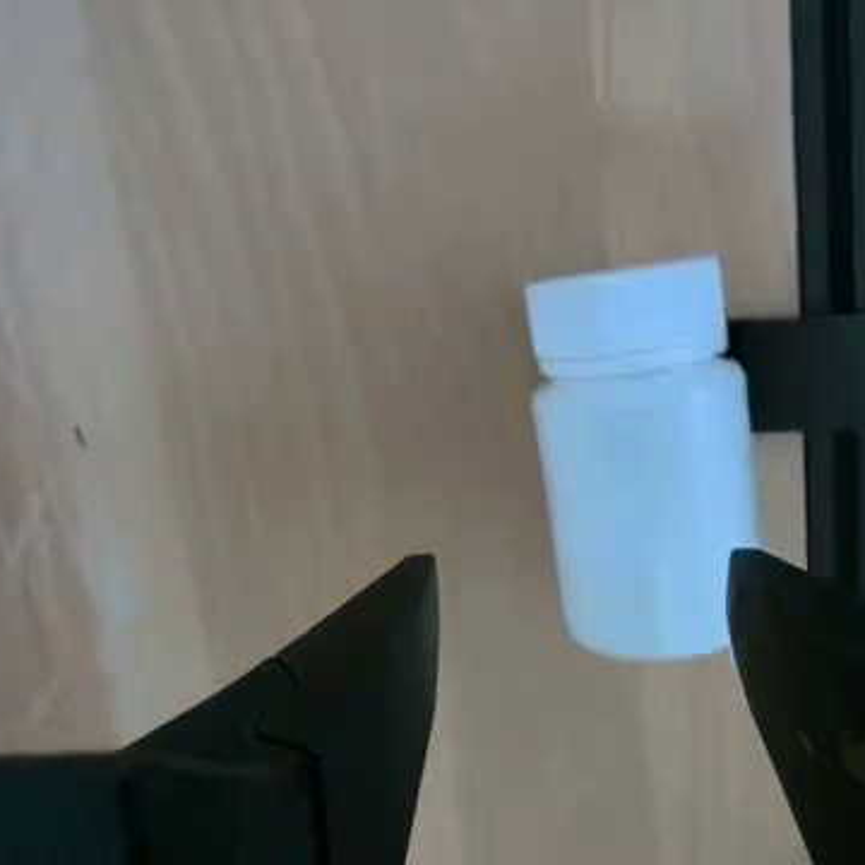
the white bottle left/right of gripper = right
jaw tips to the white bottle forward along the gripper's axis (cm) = 3
